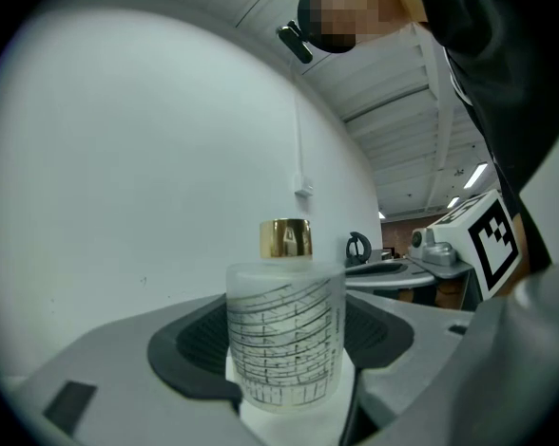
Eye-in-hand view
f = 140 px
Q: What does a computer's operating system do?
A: It manages the computer's hardware and lets other programs run on it.
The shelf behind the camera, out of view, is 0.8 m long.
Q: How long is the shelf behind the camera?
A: 0.8 m
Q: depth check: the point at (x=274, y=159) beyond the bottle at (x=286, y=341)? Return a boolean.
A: true
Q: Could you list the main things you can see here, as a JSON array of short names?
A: ["frosted container", "gold cap", "wall", "person", "cube with black and white markers", "ceiling lights"]
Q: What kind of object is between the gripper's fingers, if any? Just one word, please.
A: Bottle
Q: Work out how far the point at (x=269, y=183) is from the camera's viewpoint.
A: 19.4 inches
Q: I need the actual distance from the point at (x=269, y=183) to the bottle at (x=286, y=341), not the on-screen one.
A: 18.9 inches
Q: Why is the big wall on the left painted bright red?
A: It isn't red; it's white.
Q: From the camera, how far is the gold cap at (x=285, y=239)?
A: 2.9 inches
